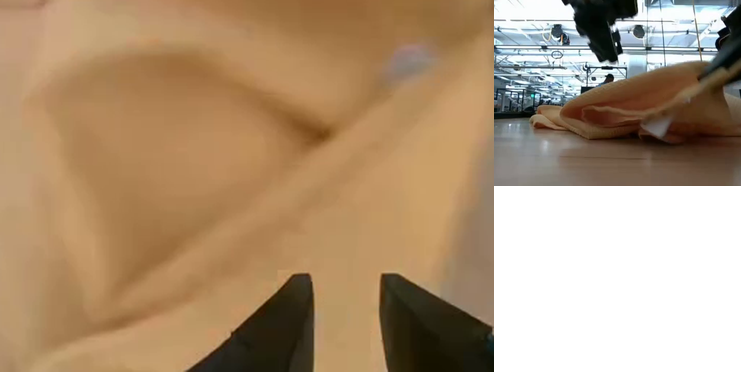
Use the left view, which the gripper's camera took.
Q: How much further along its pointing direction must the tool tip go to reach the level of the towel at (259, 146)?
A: The towel at (259, 146) is 109 millimetres ahead.
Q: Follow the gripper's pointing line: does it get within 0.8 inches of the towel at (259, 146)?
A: Nope
